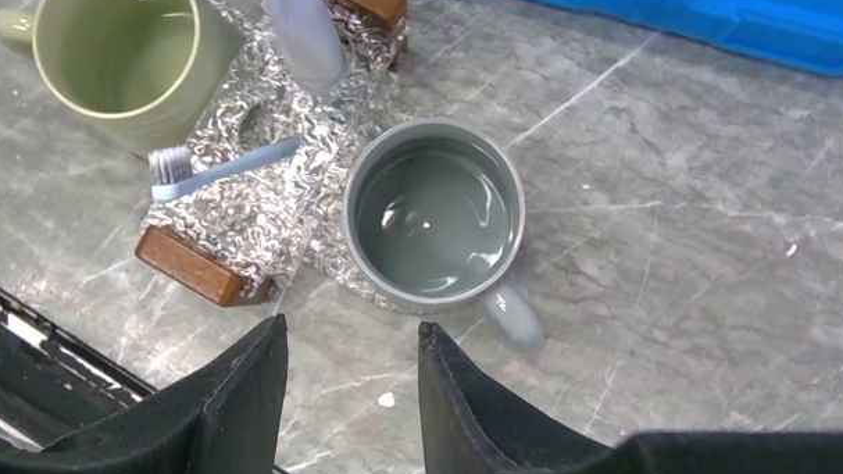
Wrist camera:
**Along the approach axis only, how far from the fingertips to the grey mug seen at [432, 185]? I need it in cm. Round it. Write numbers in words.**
Eighteen centimetres

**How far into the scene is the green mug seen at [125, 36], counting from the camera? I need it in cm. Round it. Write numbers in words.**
Thirty-seven centimetres

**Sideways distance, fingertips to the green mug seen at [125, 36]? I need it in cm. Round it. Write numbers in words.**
Left: fifteen centimetres

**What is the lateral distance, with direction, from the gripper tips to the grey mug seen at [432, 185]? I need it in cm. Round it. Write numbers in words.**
Right: four centimetres

